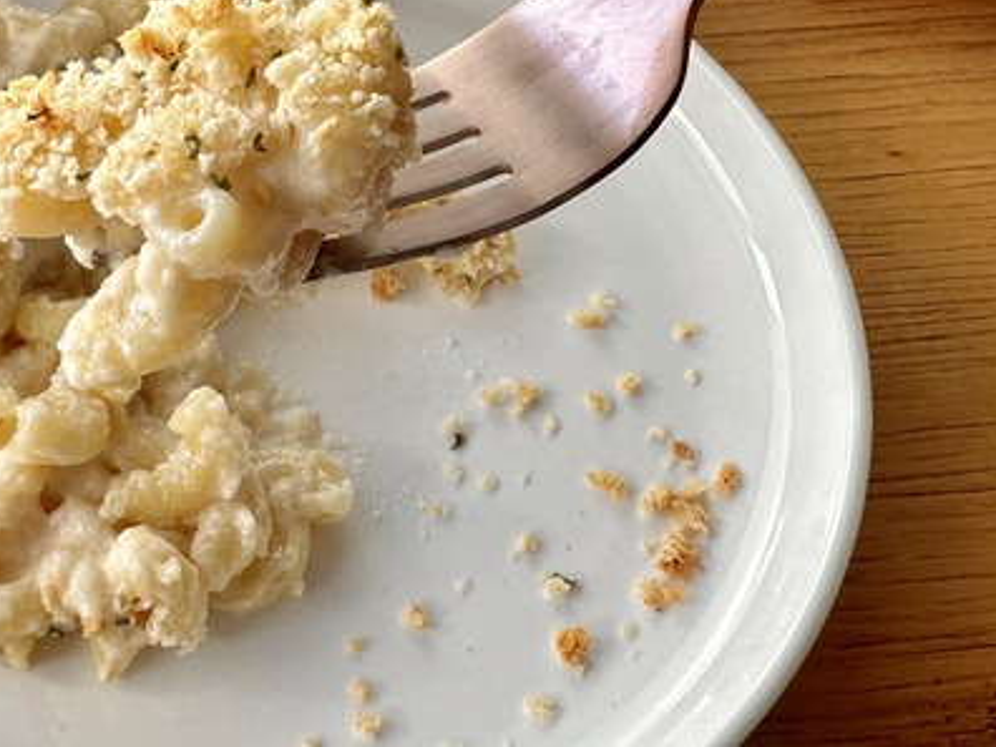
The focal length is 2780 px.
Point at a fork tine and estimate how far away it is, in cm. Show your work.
Position in the image: (433, 227)
Edges: (320, 262), (547, 199)
Size in the image = √((547 − 320)² + (262 − 199)²) = 236 px
True size ≈ 3.9 cm
Distance from the camera = focal length × true size / size in the image = 2780 × 3.9 / 236 = 45.9 cm
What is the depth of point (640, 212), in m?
0.505
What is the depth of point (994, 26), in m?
0.554
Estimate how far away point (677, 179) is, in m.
0.506
